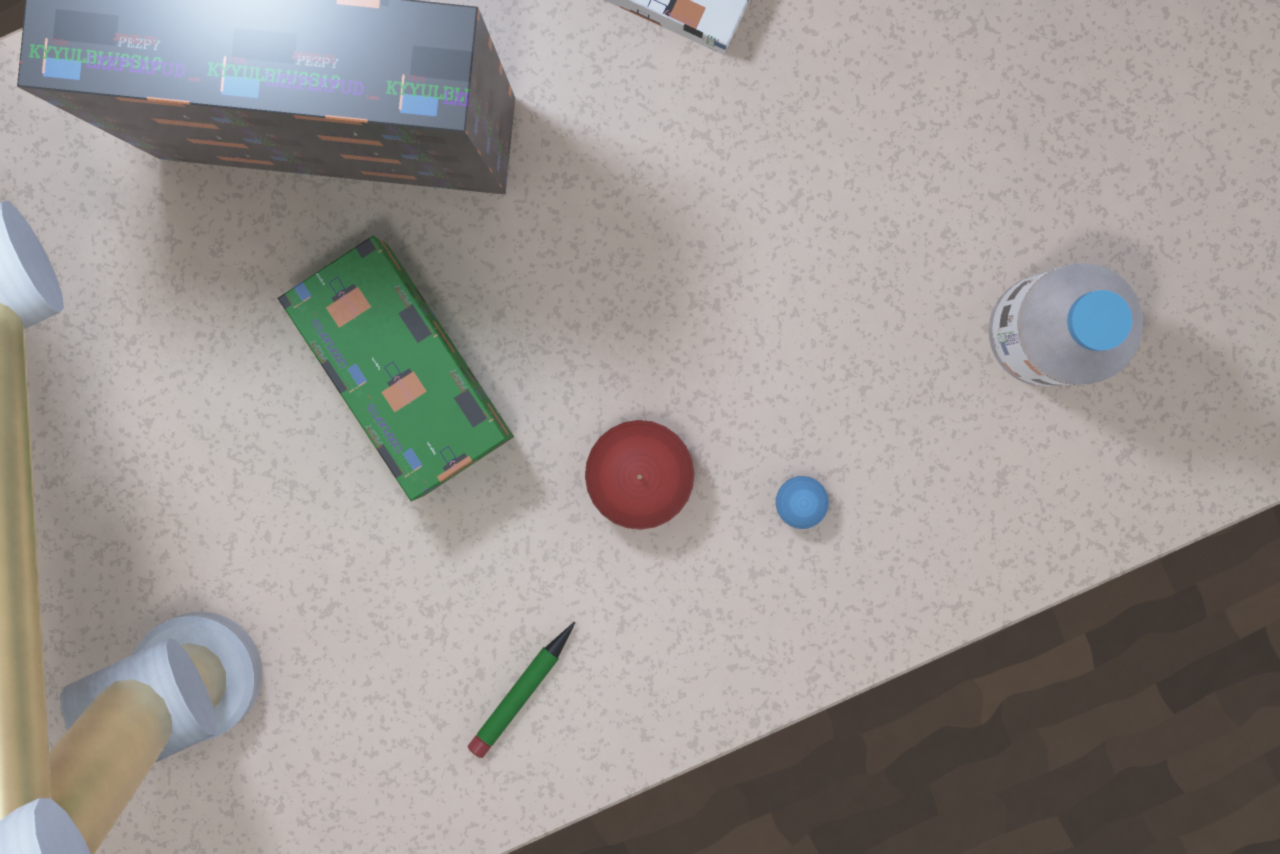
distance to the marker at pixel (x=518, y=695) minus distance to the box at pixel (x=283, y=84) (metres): 0.3
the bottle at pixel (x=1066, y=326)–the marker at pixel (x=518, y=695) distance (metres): 0.4
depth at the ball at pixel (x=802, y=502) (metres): 1.2
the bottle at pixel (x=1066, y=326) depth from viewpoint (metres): 1.1
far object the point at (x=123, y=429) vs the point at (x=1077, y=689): point at (x=1077, y=689)
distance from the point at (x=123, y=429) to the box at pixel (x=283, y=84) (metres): 0.4
